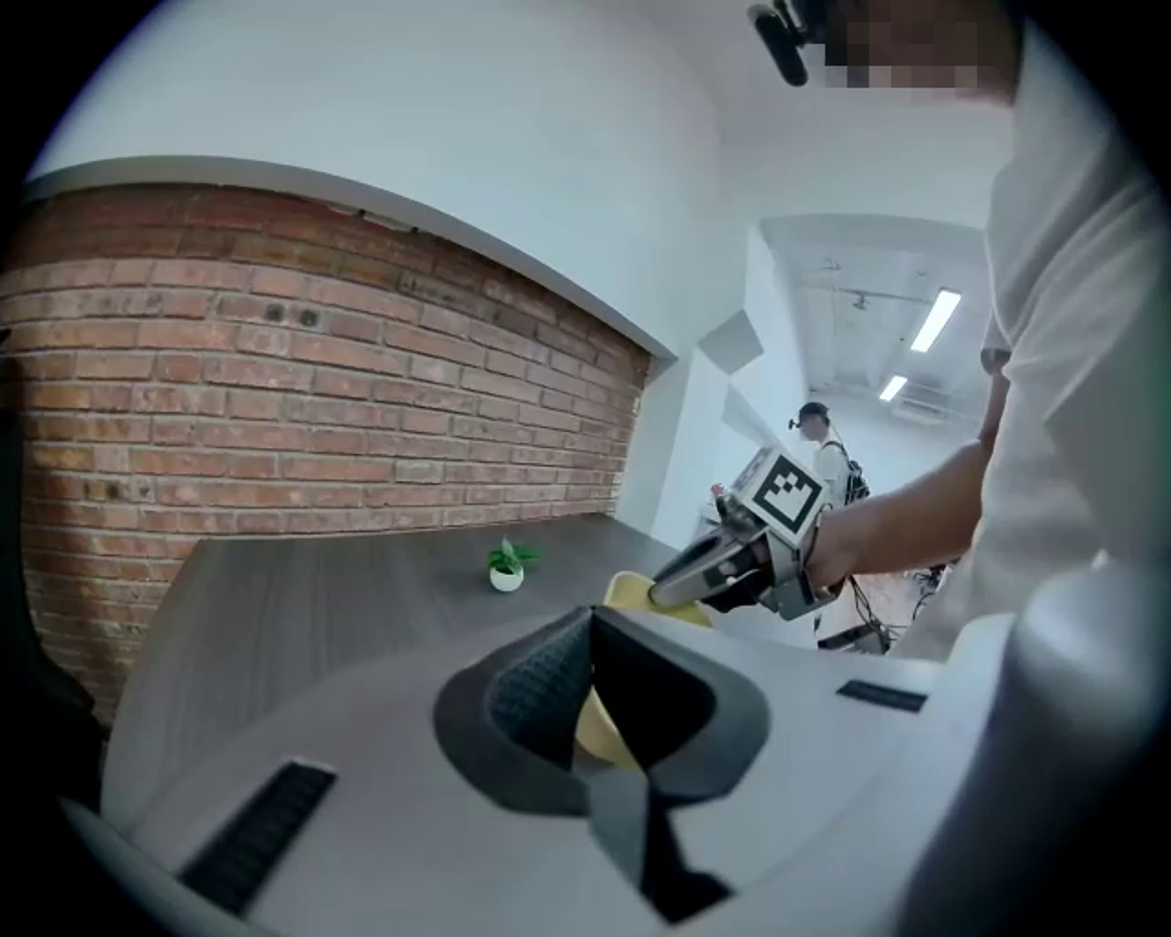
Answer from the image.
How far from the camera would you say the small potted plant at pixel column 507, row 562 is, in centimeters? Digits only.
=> 47.1
